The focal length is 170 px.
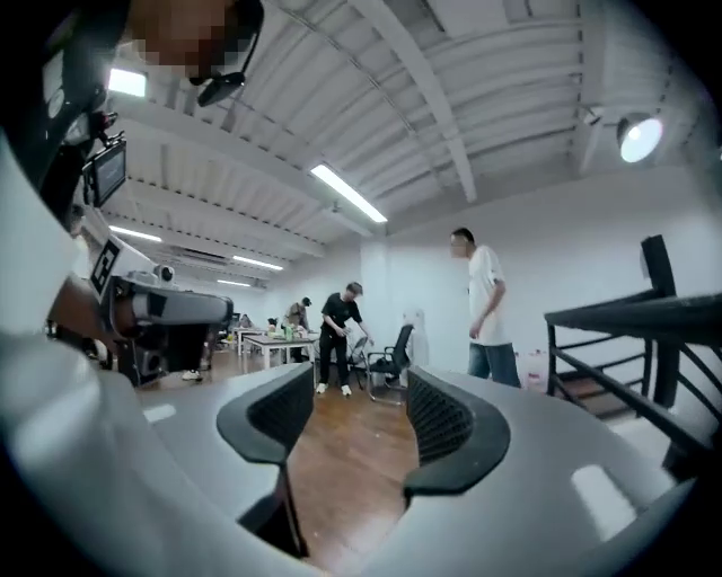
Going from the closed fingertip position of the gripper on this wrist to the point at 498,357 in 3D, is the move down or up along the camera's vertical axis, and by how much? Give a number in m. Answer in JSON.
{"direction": "down", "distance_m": 0.470}

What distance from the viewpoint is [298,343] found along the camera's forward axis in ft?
6.983

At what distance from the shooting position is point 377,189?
260.8 cm

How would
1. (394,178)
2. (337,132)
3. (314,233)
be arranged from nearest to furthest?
(337,132), (394,178), (314,233)

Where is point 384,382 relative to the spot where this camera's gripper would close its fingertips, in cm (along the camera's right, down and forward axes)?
(34.9, 145.1, 228.7)

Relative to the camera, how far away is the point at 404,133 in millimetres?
1639

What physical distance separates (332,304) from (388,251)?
63.45 inches

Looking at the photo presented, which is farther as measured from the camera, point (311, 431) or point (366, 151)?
point (366, 151)

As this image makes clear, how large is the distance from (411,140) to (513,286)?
238.2cm

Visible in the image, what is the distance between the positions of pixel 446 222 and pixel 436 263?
0.748 m

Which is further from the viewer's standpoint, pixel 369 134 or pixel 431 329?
pixel 431 329

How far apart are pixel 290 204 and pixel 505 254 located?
3510 millimetres

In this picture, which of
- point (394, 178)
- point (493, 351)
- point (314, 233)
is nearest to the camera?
point (493, 351)

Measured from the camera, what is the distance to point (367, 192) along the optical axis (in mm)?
2640

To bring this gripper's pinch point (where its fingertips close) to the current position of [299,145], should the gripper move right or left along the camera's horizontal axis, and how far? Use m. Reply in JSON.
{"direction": "left", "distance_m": 0.763}

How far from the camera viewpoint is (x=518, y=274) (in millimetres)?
1877

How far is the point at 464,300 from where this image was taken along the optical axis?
91.86 inches

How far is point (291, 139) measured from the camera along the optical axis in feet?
5.171

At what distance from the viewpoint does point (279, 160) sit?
5.825ft

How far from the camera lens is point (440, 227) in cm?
272.4

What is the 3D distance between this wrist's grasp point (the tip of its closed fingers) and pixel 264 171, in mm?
2369

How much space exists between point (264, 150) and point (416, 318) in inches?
122.97

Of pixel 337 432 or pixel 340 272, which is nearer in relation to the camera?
pixel 337 432

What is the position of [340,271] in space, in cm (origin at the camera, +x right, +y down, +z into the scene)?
(-48.4, -30.8, 376.2)

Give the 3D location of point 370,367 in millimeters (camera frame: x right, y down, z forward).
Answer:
(112, 1069, 2054)

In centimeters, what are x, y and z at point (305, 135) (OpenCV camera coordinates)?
(-66.8, -175.9, 157.2)

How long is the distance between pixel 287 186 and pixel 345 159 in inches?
33.92
